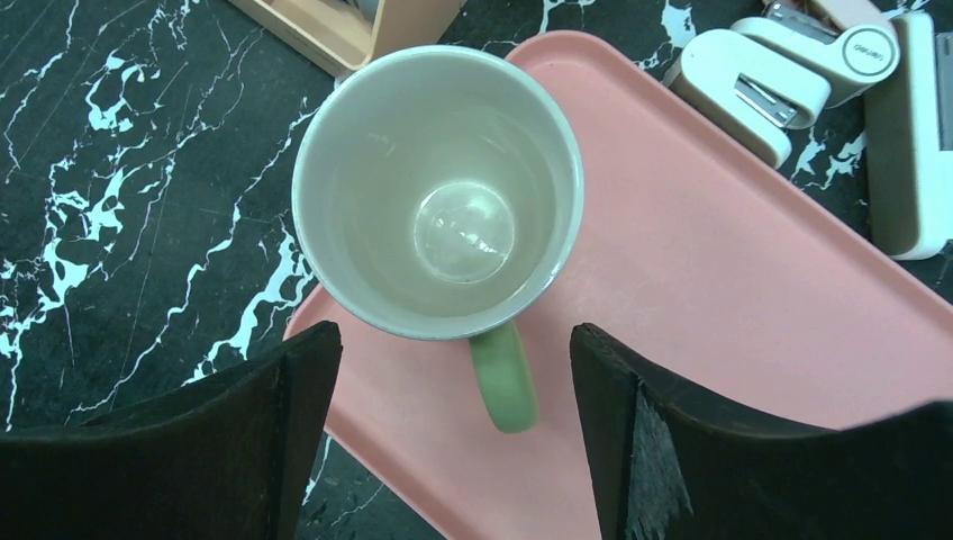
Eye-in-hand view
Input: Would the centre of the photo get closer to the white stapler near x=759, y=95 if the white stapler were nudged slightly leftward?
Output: yes
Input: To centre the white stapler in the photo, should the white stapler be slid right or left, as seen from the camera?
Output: left
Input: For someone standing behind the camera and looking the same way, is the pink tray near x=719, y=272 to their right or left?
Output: right
